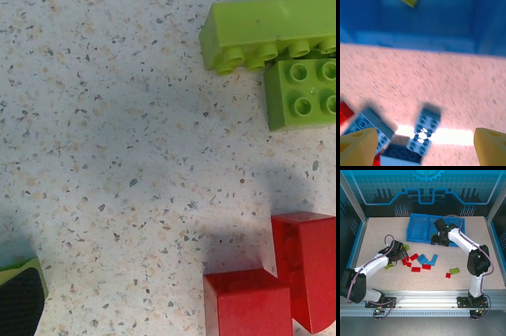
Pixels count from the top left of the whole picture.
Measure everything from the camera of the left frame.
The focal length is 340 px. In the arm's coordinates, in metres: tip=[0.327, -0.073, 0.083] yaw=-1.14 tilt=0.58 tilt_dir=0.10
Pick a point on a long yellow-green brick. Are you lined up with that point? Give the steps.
Long yellow-green brick: pixel (278, 30)
Going straight down, the gripper lands at: (172, 246)
Offset right in the picture ≈ 0.040 m
Offset up in the picture ≈ 0.097 m
Picture right, in the arm's axes = (cos(yaw), sin(yaw)) = (cos(-1.14), sin(-1.14)) = (0.418, -0.909)
Picture up, in the arm's axes = (-sin(yaw), cos(yaw)) = (0.909, 0.418)
Move = offset right · picture right + offset up · picture up = 0.040 · (0.418, -0.909) + 0.097 · (0.909, 0.418) = (0.105, 0.004) m
Goal = tip + move = (0.327, -0.073) + (0.105, 0.004) = (0.432, -0.069) m
Distance to move = √(0.105² + 0.004²) = 0.105 m
Lined up (within 0.02 m)? 0.105 ≥ 0.02, so no
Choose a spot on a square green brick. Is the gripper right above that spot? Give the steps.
Square green brick: pixel (305, 94)
Going straight down, the gripper lands at: (172, 246)
Offset right in the picture ≈ 0.059 m
Offset up in the picture ≈ 0.073 m
Picture right, in the arm's axes = (cos(yaw), sin(yaw)) = (cos(-1.14), sin(-1.14)) = (0.418, -0.909)
Picture up, in the arm's axes = (-sin(yaw), cos(yaw)) = (0.909, 0.418)
Move = offset right · picture right + offset up · picture up = 0.059 · (0.418, -0.909) + 0.073 · (0.909, 0.418) = (0.091, -0.023) m
Goal = tip + move = (0.327, -0.073) + (0.091, -0.023) = (0.418, -0.096) m
Distance to move = √(0.091² + (-0.023)²) = 0.094 m
Lined up (within 0.02 m)? 0.094 ≥ 0.02, so no
